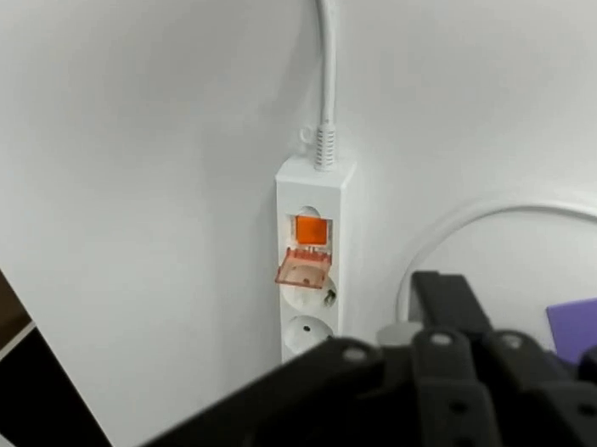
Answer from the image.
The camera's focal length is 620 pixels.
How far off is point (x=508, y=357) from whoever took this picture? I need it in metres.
0.12 metres.
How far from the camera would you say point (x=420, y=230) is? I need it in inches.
17 inches.
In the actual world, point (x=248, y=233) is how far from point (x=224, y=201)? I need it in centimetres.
3 centimetres.
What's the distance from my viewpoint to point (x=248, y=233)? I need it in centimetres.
48 centimetres.
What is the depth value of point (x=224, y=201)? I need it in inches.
18 inches.
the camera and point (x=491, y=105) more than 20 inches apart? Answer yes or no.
No.
